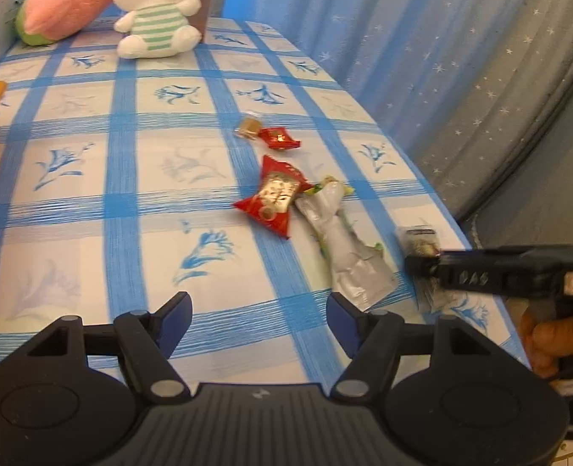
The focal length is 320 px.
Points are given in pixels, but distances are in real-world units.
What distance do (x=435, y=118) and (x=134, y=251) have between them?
103.1cm

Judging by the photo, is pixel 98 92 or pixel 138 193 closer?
pixel 138 193

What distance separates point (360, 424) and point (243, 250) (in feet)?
0.636

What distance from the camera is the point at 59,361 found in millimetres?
58

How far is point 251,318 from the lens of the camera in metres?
0.207

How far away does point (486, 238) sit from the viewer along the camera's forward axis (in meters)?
1.035

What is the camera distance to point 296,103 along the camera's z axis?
0.394 metres

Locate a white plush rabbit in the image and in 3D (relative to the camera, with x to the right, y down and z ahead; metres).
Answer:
(158, 8), at (-0.163, -0.297, 0.315)

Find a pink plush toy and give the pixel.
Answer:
(65, 4)

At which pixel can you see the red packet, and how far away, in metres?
[274, 194], 0.245 metres

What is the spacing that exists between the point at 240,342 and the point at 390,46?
2.555ft

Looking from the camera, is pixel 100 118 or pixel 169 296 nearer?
pixel 169 296

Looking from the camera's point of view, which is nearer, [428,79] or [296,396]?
[296,396]

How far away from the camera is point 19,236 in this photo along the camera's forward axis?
0.175 m

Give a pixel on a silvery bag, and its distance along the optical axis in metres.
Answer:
(347, 249), 0.243 metres

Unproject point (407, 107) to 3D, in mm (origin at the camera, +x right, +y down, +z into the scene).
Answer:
(385, -386, 885)

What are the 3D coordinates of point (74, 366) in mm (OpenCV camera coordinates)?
(-49, 32, 58)

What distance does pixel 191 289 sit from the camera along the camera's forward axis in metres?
0.206

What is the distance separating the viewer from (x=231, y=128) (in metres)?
0.320

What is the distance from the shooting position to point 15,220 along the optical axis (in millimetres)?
180

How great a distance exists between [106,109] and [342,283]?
293mm
